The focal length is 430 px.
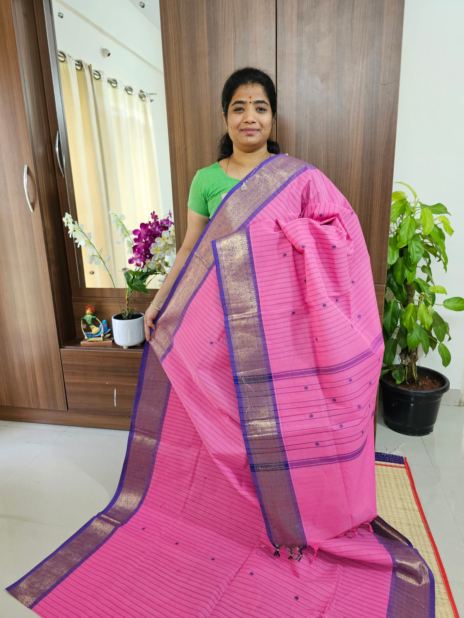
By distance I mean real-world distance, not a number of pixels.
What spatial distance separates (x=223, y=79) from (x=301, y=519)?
1.52 metres

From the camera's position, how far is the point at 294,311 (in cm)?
118

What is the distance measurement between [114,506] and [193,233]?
1.01 meters

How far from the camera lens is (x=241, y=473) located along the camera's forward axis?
128cm

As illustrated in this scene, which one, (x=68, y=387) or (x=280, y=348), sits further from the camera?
(x=68, y=387)

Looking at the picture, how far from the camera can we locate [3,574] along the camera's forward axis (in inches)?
51.8

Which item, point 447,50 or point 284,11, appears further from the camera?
point 447,50

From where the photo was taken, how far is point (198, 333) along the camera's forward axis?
1.26 m

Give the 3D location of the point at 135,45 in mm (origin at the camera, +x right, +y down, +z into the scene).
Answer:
(-418, -1138, 1845)

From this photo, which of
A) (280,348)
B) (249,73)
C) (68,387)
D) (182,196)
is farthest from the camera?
(68,387)

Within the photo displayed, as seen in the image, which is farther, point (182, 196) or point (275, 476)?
point (182, 196)

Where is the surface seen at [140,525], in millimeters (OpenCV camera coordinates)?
(-307, 726, 1429)

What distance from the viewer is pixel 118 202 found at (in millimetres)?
2049

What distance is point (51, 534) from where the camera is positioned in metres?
1.48

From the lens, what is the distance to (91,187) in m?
2.07

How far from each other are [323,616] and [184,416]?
2.27ft

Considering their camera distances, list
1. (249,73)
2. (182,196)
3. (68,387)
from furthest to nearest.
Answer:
(68,387), (182,196), (249,73)

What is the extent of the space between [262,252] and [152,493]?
94cm

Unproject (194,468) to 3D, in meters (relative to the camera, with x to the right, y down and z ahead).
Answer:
(-0.13, 0.54, 1.44)

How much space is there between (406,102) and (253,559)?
2014 millimetres

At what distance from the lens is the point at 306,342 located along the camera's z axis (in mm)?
1183

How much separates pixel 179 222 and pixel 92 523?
118 centimetres

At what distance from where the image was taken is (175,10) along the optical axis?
1.58 metres
